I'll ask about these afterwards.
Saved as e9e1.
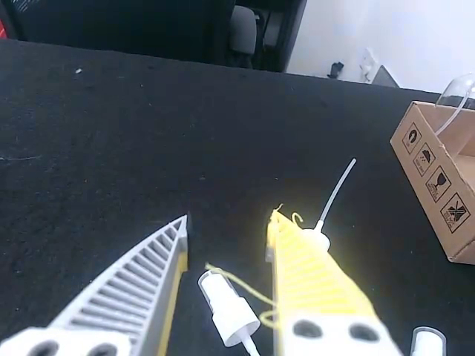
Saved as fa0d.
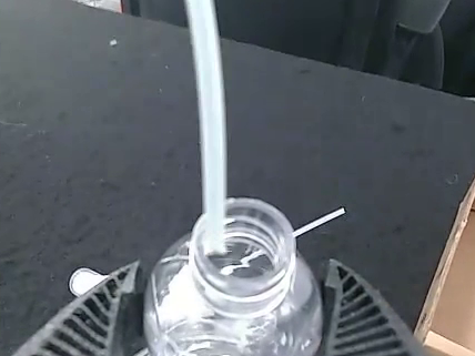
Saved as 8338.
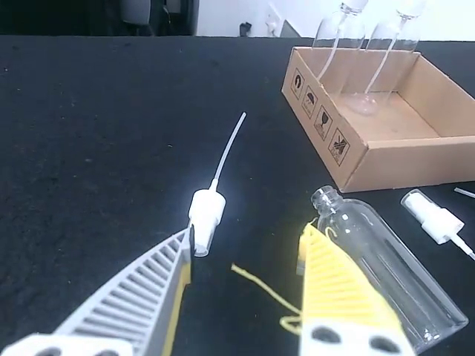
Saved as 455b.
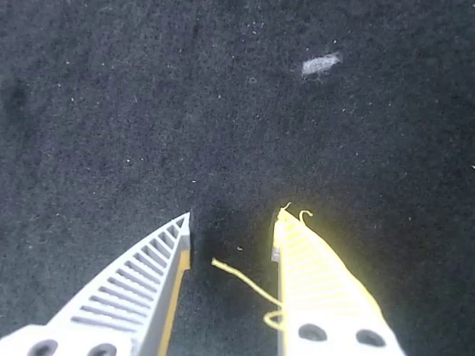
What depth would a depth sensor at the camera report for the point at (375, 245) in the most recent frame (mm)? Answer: 131
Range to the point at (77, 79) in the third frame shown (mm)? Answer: 324
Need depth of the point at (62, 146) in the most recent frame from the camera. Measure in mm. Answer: 141
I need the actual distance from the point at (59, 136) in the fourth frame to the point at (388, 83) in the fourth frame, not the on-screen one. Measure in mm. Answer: 133
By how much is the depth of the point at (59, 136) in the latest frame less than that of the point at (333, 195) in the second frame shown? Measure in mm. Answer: 211
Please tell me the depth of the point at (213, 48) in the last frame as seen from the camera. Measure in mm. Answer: 137
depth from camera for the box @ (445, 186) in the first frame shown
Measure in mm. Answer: 304
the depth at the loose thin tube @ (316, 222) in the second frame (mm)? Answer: 336
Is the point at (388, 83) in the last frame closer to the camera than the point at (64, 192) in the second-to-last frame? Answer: yes
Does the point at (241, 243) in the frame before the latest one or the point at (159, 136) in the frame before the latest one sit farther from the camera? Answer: point at (159, 136) in the frame before the latest one
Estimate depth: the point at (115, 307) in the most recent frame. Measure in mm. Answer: 83
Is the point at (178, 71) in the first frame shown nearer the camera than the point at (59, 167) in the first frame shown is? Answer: no
